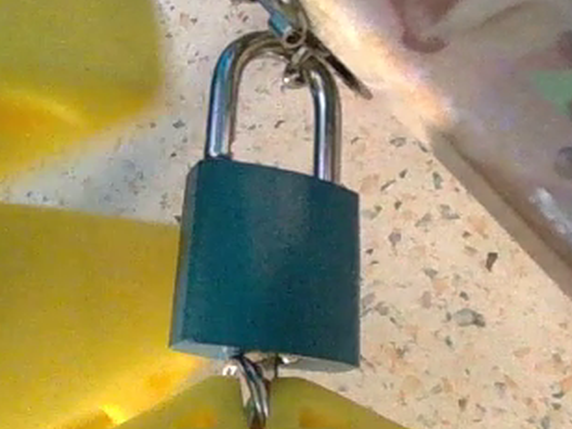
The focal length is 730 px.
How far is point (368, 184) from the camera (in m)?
0.160
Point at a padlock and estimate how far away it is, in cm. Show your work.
Location: (270, 233)
Edge pixels: (185, 192), (358, 205)
Size in the image = √((358 − 185)² + (205 − 192)²) = 173 px
Actual size ≈ 2.3 cm
Distance from the camera = focal length × actual size / size in the image = 730 × 2.3 / 173 = 9.7 cm
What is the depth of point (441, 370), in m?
0.138
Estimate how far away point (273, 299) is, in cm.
8.7
